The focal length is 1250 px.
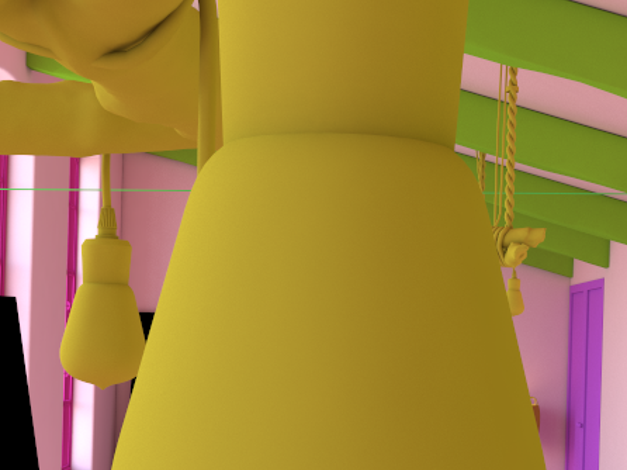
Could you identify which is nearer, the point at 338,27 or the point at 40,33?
the point at 338,27

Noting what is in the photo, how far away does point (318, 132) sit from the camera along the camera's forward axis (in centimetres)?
27

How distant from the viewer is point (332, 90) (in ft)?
0.87

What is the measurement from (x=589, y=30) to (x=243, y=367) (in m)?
4.67

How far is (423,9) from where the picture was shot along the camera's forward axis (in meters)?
0.27

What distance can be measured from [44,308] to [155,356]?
9.44 m

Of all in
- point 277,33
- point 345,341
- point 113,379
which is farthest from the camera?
point 113,379

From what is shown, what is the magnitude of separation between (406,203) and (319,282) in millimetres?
25

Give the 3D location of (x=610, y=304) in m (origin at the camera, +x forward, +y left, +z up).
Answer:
(10.34, -2.47, -0.58)

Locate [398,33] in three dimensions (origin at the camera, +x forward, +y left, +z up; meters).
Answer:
(0.27, -0.02, 0.04)

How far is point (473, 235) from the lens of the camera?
268 mm

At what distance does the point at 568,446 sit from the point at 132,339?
11.2 meters

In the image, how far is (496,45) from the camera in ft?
15.5

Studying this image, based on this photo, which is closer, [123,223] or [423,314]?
[423,314]

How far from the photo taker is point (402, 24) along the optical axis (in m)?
0.27

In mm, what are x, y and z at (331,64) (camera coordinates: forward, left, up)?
(266, -4, 36)

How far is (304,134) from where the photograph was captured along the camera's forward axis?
0.27 meters

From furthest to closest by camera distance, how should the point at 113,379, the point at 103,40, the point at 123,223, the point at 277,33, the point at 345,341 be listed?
the point at 123,223 > the point at 113,379 > the point at 103,40 > the point at 277,33 > the point at 345,341

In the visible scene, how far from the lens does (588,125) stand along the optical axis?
6.73 metres

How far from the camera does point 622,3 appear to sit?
182 inches

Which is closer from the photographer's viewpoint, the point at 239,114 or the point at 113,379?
the point at 239,114

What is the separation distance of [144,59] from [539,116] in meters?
6.22

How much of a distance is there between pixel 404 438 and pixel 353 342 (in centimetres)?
2
